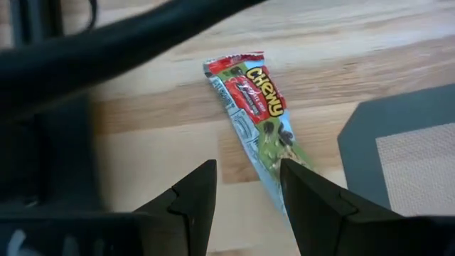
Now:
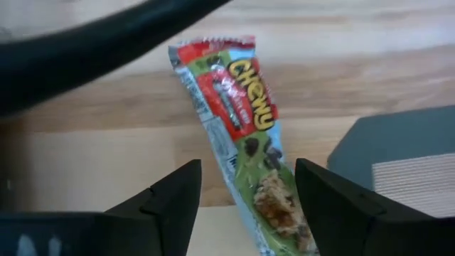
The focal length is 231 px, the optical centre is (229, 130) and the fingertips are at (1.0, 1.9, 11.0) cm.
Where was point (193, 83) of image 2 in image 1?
[222, 87]
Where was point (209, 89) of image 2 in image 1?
[234, 90]
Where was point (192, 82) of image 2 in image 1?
[221, 86]
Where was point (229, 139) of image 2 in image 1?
[251, 124]
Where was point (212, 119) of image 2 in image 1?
[238, 111]
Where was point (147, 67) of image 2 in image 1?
[190, 79]
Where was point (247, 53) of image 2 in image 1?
[259, 63]
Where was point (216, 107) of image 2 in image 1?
[240, 101]
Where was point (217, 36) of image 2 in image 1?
[235, 54]
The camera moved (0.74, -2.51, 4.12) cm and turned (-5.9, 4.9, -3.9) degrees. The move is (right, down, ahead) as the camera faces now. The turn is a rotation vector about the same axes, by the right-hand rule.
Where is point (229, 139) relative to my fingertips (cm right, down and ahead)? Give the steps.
Match in image 1: (251, 124)
Lens distortion: small
Corrected for the turn = (251, 124) rotated by (5.9, -4.9, 3.9) degrees = (232, 101)
Parallax in y = 101 − 139 = -38 px
Pixels from centre = 101 − 130 = -29 px
Depth = (focal length × move down − pixels from centre × move ahead) / parallax = (231 × (-2.51) − (-29) × 4.12) / (-38) = (-579.81 − (-119.48)) / (-38) = -460.33 / (-38) = 12.1 cm
Right of the camera = (x − centre x) × depth / focal length = (229 − 229) × 12.1 / 231 = 0.0 cm
Down from the camera = (y − centre y) × depth / focal length = (139 − 130) × 12.1 / 231 = 0.5 cm
From the fingertips = (right, down, depth) − fingertips = (0.0, 0.5, 12.1) − (1.0, 1.9, 11.0) = (-1.0, -1.4, 1.1) cm
Between the fingers? no
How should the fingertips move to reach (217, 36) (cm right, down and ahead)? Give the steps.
Match in image 1: (235, 54)
Lens distortion: small
Corrected for the turn = (235, 54) rotated by (5.9, -4.9, 3.9) degrees = (221, 27)
Parallax in y = 27 − 36 = -9 px, too small to triangulate
Estimated depth ≈ 13.4 cm
Right of the camera = (x − centre x) × depth / focal length = (217 − 229) × 13.4 / 231 = -0.7 cm
Down from the camera = (y − centre y) × depth / focal length = (36 − 130) × 13.4 / 231 = -5.5 cm
From the fingertips = (right, down, depth) − fingertips = (-0.7, -5.5, 13.4) − (1.0, 1.9, 11.0) = (-1.7, -7.4, 2.4) cm
Between the fingers? no
